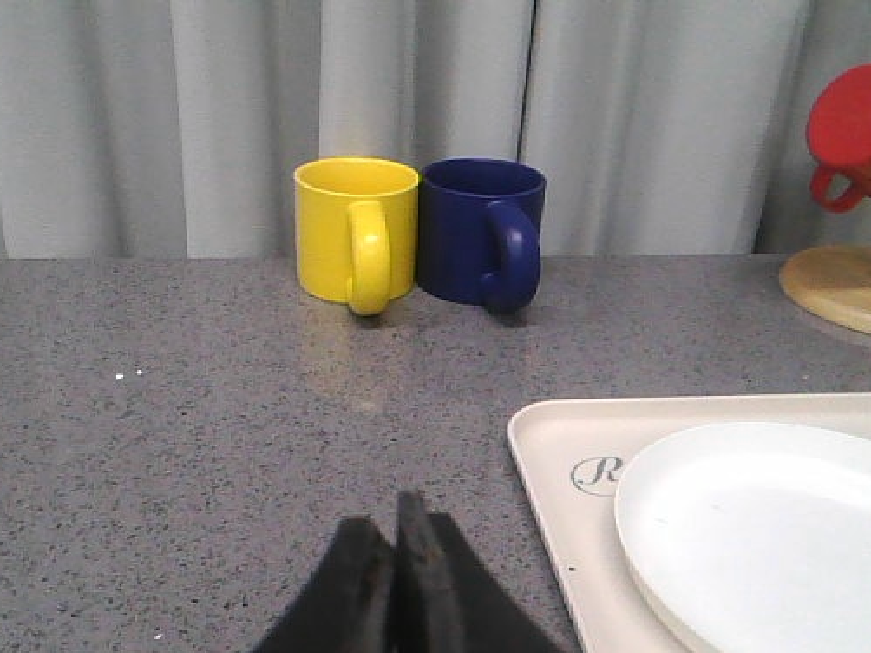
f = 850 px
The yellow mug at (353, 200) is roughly 8.5 centimetres across.
